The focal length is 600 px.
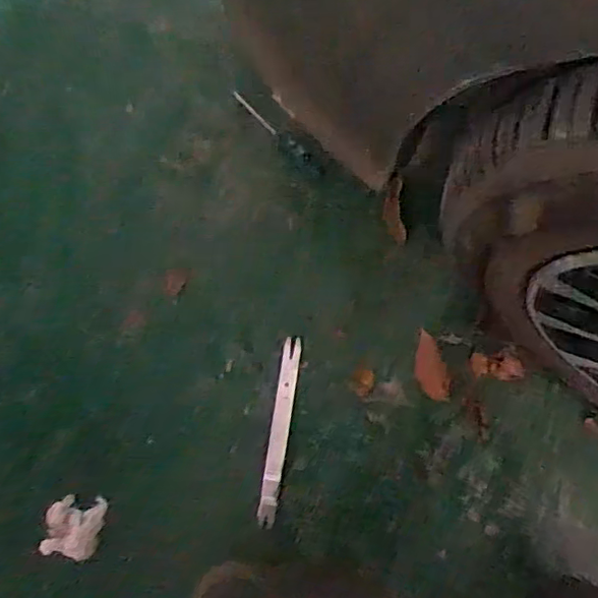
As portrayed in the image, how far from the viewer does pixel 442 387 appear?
2.449 feet

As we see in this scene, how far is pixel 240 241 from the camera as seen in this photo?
31.53 inches

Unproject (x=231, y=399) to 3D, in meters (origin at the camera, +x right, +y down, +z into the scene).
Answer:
(-0.085, 0.126, 0.751)

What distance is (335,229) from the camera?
796 mm

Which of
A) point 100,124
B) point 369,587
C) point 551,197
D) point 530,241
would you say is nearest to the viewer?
point 551,197

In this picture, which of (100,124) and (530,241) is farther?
(100,124)

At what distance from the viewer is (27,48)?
846 millimetres

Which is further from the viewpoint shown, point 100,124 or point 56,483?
point 100,124

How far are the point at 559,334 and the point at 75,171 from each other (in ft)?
2.198

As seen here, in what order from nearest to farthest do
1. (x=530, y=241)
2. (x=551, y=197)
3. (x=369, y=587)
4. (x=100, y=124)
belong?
(x=551, y=197) < (x=530, y=241) < (x=369, y=587) < (x=100, y=124)

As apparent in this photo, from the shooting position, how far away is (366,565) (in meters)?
0.714

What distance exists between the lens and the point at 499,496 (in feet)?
2.386

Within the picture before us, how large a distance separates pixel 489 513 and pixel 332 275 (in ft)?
1.156

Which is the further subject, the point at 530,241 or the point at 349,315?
the point at 349,315

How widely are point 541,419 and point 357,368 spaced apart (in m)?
0.234

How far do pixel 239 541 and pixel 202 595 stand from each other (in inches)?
2.81

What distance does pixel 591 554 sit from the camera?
71.7cm

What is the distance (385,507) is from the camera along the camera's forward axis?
729 millimetres

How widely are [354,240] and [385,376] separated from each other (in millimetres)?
184

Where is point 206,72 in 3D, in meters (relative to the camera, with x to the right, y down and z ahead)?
(-0.158, -0.389, 1.026)

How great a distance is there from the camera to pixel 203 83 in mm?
997

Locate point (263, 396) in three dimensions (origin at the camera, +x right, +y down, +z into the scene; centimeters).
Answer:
(-4.4, 12.2, 74.8)

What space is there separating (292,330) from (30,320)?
12.64 inches
